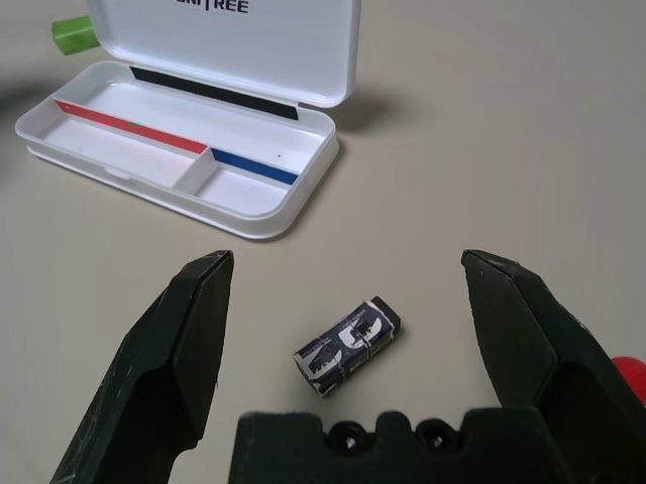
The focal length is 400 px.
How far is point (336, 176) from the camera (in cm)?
21.9
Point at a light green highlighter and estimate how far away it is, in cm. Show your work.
Location: (73, 34)
Edge pixels: (70, 19), (79, 51)
Apparent size = √((79 - 70)² + (51 - 19)²) = 33 px
True size ≈ 2.6 cm
Depth = focal length · true size / apparent size = 400 · 2.6 / 33 = 31.5 cm
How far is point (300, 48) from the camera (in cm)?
22.3
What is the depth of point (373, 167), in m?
0.219
